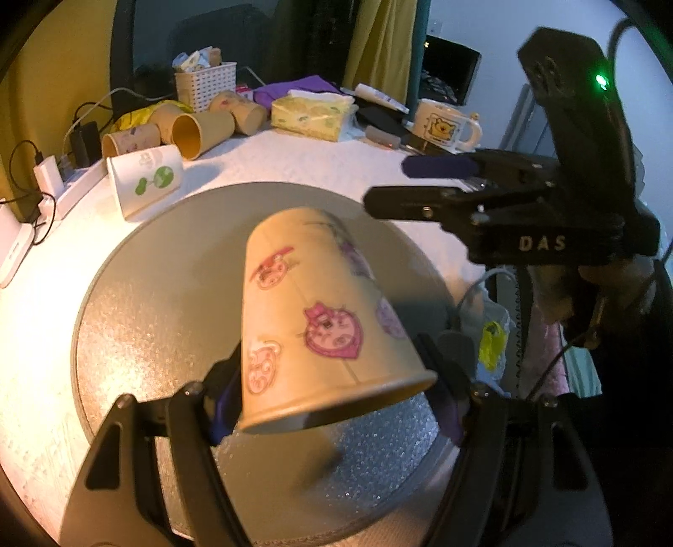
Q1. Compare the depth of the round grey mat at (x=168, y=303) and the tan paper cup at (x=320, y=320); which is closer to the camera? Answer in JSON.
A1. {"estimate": "tan paper cup"}

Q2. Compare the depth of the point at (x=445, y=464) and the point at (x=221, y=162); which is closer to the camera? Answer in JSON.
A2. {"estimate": "point at (x=445, y=464)"}

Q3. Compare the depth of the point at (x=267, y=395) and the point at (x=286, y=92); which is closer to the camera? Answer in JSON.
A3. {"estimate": "point at (x=267, y=395)"}

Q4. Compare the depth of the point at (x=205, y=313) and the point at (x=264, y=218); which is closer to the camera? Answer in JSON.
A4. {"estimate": "point at (x=205, y=313)"}

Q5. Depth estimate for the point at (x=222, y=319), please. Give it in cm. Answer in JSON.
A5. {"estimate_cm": 16.2}

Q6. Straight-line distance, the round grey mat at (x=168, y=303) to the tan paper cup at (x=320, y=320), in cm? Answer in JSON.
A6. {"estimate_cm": 14.6}

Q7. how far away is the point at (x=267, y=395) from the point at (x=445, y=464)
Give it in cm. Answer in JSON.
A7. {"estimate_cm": 13.4}

